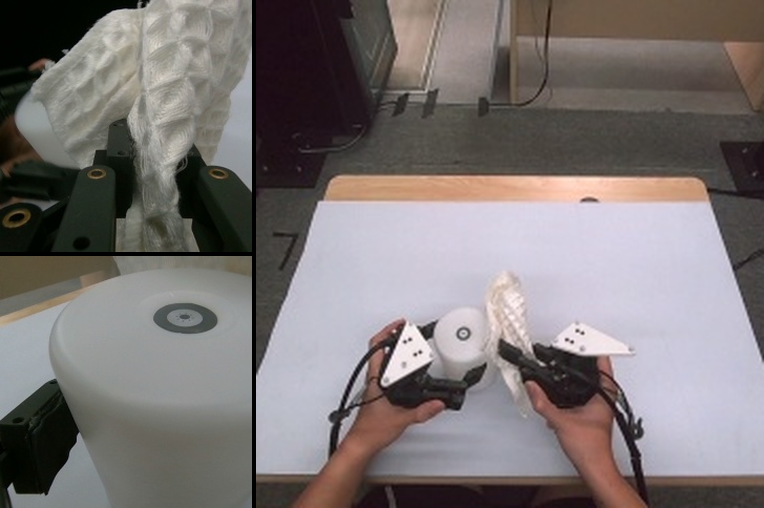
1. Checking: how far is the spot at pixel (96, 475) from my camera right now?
about 16.7 cm
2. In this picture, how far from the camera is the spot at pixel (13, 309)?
about 150.7 cm
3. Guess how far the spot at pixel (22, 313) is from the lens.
about 44.4 cm
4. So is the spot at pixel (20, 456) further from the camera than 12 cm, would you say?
no
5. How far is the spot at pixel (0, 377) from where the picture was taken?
about 27.1 cm
